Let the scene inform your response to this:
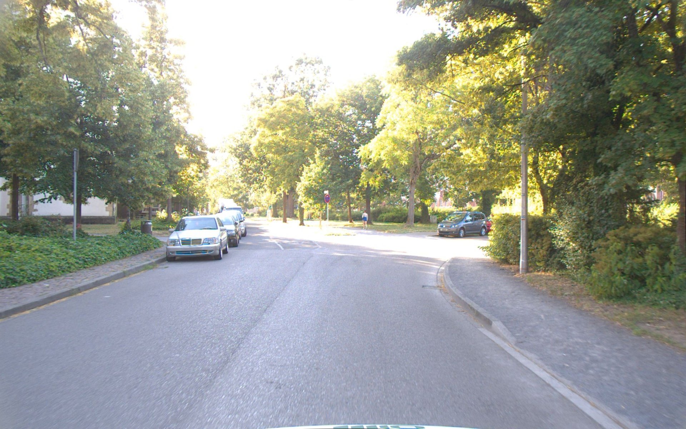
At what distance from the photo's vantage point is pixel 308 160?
195 ft

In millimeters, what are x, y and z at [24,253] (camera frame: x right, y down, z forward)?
(-7549, 938, 13448)

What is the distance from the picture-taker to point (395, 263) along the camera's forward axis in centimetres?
1832

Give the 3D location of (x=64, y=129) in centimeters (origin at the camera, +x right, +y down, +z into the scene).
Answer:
(-1075, -295, 2181)

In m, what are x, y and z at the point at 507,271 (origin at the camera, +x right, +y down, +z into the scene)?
(4.02, 1.45, 14.60)

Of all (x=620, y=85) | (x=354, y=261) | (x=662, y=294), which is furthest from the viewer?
(x=354, y=261)

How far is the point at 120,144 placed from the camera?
75.5ft

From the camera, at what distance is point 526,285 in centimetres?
1167

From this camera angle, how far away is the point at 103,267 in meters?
15.4

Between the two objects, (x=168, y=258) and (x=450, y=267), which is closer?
(x=450, y=267)

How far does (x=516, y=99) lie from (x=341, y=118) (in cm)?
4845

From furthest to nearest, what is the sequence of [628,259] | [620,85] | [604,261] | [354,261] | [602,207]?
[354,261], [602,207], [604,261], [628,259], [620,85]

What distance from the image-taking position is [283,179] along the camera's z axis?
204 ft

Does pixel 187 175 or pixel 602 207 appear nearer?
pixel 602 207

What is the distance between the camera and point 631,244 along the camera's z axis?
10.1m

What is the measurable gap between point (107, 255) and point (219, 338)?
1100cm

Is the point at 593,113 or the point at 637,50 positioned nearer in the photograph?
the point at 637,50

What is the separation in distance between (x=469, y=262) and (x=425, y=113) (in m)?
25.2

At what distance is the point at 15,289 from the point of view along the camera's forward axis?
36.1 feet

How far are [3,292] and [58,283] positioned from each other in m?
1.48

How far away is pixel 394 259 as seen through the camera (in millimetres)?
19805

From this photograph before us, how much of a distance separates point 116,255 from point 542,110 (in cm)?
1312

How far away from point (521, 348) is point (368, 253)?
15127 mm
